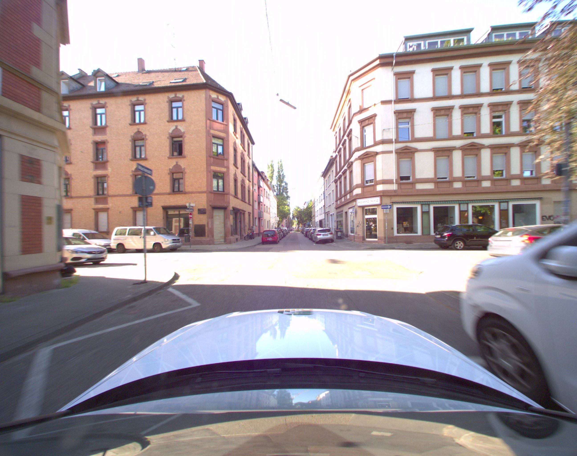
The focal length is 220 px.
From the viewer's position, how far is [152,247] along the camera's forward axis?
15.2m

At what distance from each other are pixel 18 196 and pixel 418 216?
2058 centimetres

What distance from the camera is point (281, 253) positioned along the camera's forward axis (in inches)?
513

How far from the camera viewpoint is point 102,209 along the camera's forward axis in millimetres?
20400

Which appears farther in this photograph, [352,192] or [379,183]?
[352,192]

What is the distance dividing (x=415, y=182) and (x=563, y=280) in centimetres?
1816

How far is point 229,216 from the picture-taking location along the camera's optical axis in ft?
68.0

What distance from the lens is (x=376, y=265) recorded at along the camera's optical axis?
8.47 meters

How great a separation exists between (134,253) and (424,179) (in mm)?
22709

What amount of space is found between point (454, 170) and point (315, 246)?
40.8 ft

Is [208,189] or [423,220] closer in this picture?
[423,220]

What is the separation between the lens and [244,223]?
27.3 metres

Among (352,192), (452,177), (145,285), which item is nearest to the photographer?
(145,285)

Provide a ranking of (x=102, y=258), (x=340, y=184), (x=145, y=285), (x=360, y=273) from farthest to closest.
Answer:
(x=340, y=184)
(x=102, y=258)
(x=360, y=273)
(x=145, y=285)

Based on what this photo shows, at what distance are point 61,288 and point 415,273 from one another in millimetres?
10101

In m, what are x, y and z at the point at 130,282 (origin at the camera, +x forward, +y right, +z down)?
(6.42, -4.82, 1.64)

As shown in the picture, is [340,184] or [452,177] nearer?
[452,177]

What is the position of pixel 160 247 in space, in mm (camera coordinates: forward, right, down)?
(15097, -9261, 1433)

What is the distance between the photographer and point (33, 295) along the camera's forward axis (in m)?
5.07

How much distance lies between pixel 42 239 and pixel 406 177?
2407 centimetres

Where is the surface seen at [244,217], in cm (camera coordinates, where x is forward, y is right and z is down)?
(2733, -609, -113)

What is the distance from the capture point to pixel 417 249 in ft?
47.2

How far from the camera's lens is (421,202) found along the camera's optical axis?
17.4 metres
